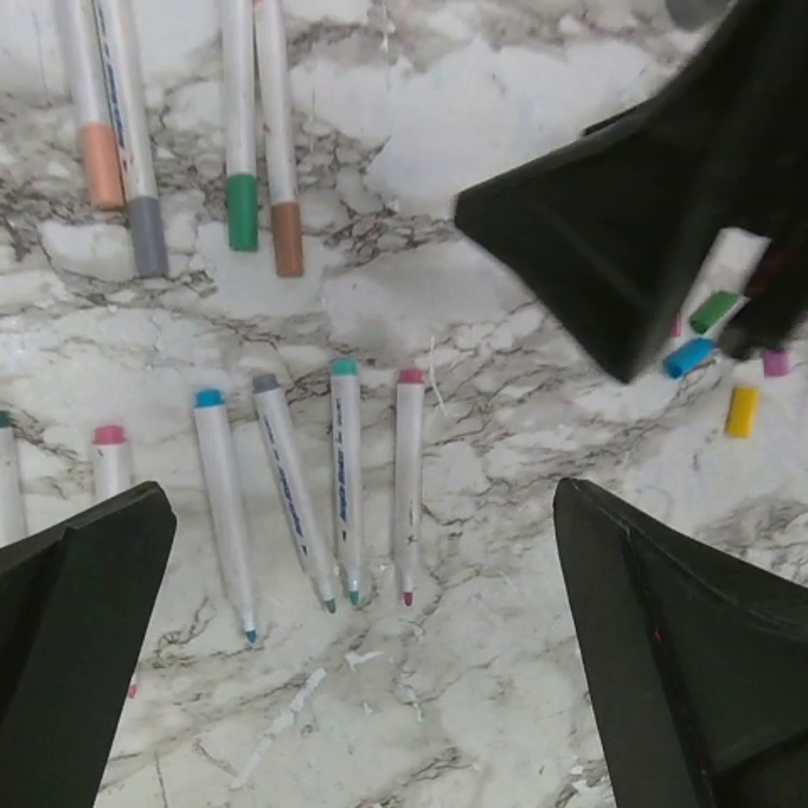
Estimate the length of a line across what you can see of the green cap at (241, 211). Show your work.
Real size ≈ 3.1 cm
Edges: (241, 174), (241, 249)
Apparent size = 249 − 174 = 75 px
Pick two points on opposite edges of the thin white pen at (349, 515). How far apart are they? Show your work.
Real size ≈ 11.2 cm
Edges: (344, 360), (352, 603)
Apparent size = √((352 − 344)² + (603 − 360)²) = 243 px
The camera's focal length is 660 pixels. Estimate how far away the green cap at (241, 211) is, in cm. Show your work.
Depth = focal length × real size / apparent size = 660 × 3.1 / 75 = 27.3 cm
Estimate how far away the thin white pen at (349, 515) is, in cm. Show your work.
Depth = focal length × real size / apparent size = 660 × 11.2 / 243 = 30.4 cm
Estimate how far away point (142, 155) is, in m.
0.259
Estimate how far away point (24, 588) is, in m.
0.089
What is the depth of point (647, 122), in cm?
14.0
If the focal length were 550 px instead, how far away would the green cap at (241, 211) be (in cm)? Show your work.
Depth = focal length × real size / apparent size = 550 × 3.1 / 75 = 22.7 cm
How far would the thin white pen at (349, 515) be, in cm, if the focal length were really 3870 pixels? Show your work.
Depth = focal length × real size / apparent size = 3870 × 11.2 / 243 = 178.4 cm
